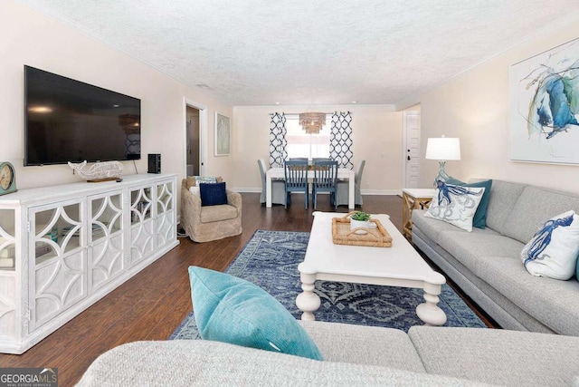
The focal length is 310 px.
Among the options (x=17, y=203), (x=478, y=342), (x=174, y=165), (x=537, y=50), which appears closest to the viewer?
(x=478, y=342)

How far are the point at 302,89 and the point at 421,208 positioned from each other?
9.83 ft

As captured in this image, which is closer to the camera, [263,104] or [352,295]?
[352,295]

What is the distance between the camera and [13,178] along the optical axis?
204cm

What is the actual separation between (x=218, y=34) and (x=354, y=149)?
17.9 feet

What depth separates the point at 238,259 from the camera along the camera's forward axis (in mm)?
3287

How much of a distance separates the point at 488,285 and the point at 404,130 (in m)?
6.22

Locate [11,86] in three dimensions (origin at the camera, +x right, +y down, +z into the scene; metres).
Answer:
(-1.94, -0.74, 2.19)

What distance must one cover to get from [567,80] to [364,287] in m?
2.36

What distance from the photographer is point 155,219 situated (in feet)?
10.9

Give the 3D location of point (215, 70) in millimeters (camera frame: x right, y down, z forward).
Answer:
(-1027, -1714, 4379)

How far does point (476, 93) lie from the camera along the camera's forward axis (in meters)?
4.01

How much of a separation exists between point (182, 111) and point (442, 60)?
3.79 meters

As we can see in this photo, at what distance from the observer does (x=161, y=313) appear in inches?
87.6

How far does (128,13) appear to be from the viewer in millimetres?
2551

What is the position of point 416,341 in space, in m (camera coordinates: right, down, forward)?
(0.48, 0.56, 1.19)

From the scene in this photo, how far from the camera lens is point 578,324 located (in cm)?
140

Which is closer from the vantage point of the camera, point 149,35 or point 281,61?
point 149,35

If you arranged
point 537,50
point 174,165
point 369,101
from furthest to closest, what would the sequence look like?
point 369,101, point 174,165, point 537,50

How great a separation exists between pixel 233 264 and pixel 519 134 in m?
3.13

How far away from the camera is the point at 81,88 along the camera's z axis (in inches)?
105

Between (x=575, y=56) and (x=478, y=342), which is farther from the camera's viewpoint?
(x=575, y=56)

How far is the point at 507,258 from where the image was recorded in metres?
2.12
